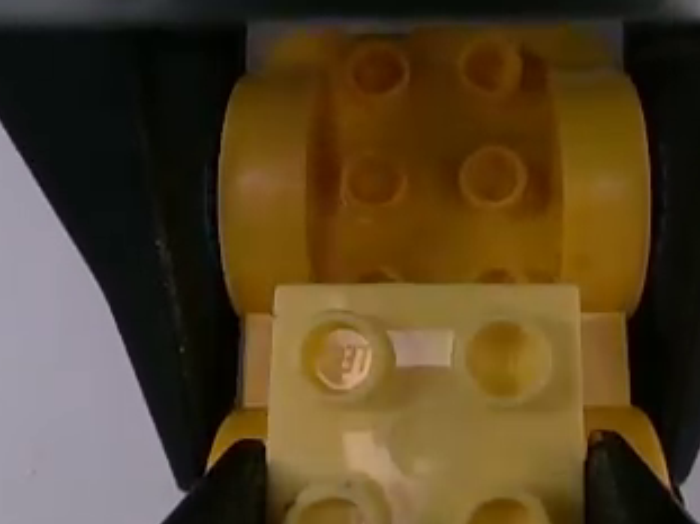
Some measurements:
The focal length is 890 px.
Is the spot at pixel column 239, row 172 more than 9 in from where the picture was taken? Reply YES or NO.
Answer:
NO
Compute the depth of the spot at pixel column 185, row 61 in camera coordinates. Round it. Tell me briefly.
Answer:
4 in or so.
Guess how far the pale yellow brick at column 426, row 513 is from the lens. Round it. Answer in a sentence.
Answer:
I'd say 3 in.
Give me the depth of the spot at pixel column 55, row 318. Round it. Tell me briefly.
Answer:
Depth: 6 in.
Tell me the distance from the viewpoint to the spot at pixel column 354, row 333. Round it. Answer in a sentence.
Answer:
It's 4 in away.
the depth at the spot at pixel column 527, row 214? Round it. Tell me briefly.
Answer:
Looks like 4 in.
